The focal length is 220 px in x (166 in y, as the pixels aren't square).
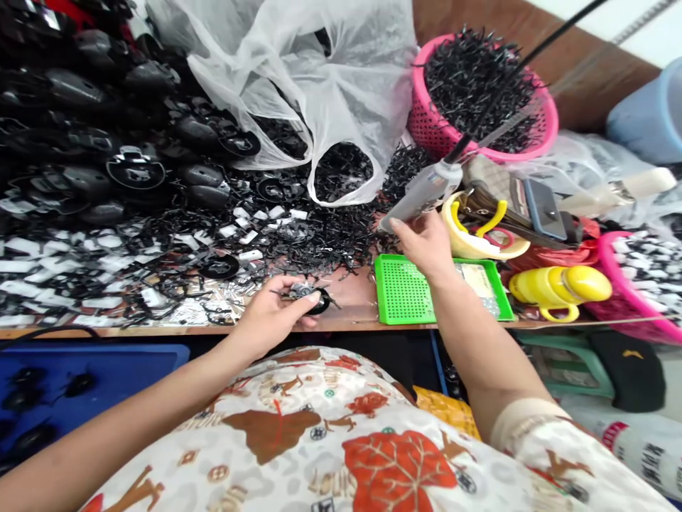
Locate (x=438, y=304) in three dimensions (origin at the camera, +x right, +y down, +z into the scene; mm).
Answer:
(132, 85, 294)

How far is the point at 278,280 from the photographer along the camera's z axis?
0.294 metres

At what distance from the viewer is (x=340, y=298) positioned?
0.371 meters

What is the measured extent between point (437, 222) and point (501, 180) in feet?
0.832

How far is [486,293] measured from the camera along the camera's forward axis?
417mm

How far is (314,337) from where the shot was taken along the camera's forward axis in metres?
0.513

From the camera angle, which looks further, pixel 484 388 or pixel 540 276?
pixel 540 276

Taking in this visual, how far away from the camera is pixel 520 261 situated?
1.515ft

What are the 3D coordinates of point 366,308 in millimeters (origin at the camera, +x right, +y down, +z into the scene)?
(44, 117, 374)

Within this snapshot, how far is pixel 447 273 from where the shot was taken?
0.911 ft

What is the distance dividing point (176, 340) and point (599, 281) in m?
0.753

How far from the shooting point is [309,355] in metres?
0.339

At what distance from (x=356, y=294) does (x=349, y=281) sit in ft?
0.102

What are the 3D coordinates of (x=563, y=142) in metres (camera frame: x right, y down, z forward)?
(0.496, -0.336, 0.466)

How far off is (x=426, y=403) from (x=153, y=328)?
1.953 feet

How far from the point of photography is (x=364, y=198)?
40.4cm

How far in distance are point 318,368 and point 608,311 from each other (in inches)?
24.23

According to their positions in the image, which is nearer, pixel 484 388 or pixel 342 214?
pixel 484 388

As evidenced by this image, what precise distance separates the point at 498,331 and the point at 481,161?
1.218 feet

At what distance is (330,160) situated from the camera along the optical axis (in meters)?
0.433
